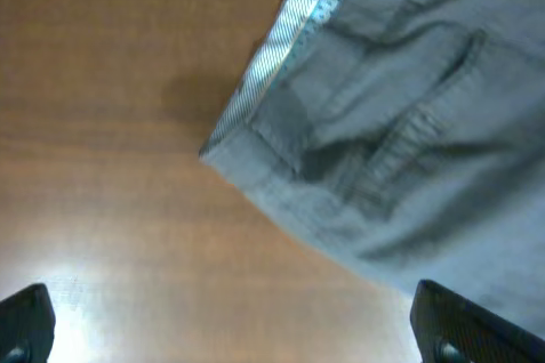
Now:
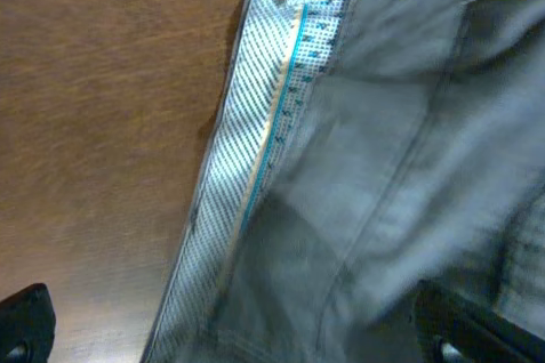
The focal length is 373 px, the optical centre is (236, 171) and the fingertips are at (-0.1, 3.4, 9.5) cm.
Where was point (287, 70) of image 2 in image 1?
[306, 21]
